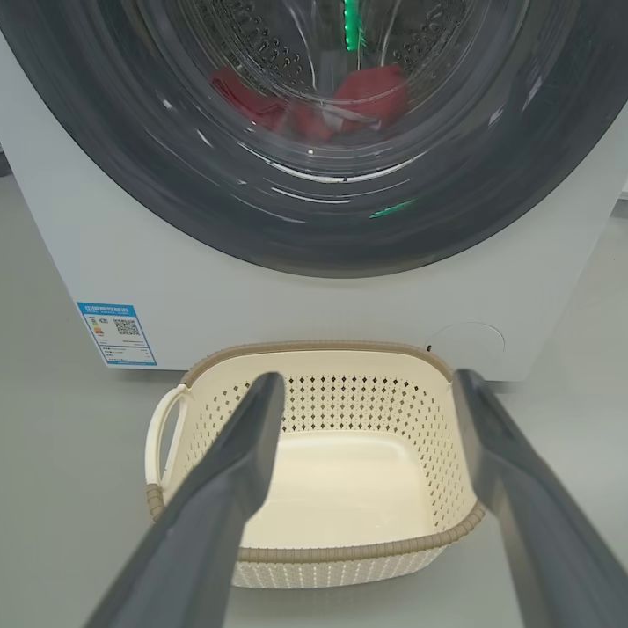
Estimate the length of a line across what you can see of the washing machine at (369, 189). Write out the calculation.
Actual size ≈ 55.0 cm
Opposite edges: (21, 189), (620, 189)
Apparent size = 620 − 21 = 599 px
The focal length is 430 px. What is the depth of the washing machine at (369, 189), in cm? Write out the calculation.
Distance from the camera = focal length × actual size / apparent size = 430 × 55.0 / 599 = 39.5 cm
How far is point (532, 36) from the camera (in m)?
0.325
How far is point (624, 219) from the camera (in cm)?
106.9
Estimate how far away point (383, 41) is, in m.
0.389
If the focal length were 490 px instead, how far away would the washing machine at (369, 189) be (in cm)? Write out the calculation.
Distance from the camera = focal length × actual size / apparent size = 490 × 55.0 / 599 = 45.0 cm
